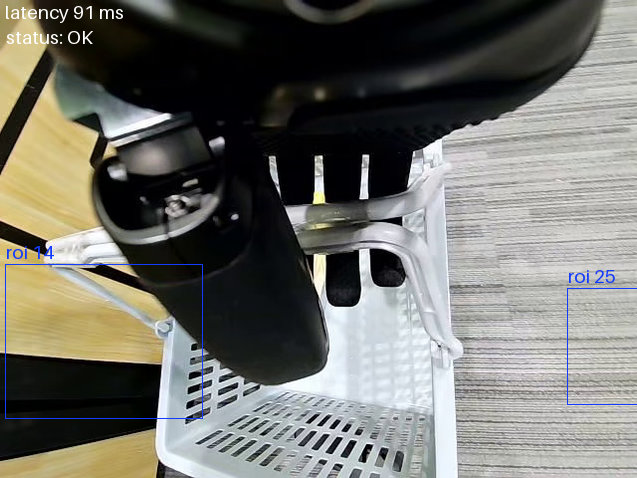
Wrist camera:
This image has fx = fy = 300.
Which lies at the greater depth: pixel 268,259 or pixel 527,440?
That's pixel 527,440.
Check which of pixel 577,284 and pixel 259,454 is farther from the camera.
That's pixel 577,284.
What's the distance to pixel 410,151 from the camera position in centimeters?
Approximately 10.2 cm.
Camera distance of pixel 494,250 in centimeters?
Close to 59.7 cm.
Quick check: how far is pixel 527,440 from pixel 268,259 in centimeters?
Estimated: 62.8 cm.
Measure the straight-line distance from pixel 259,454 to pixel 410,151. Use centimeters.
That's roughly 31.0 cm.
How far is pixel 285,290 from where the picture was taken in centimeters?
Pixel 285,290 sits about 6.8 cm away.
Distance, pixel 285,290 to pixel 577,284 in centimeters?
Roughly 68.0 cm in a straight line.
